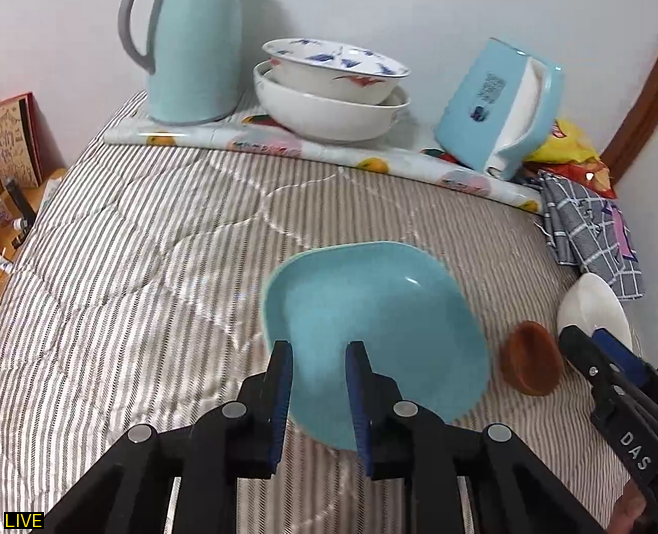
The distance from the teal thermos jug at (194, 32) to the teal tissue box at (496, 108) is 38.0 centimetres.
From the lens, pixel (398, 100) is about 34.8 centimetres away.
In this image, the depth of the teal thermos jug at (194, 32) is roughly 24.8 centimetres.
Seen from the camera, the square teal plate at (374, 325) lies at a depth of 23.1 centimetres.
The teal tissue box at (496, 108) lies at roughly 33.0 centimetres from the camera.
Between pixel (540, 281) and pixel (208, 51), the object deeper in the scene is pixel (540, 281).
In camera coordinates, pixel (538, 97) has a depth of 27.2 centimetres.
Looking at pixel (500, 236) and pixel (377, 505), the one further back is pixel (500, 236).
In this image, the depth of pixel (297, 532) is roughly 14.4 centimetres.
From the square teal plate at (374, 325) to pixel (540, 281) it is 24.8 centimetres.
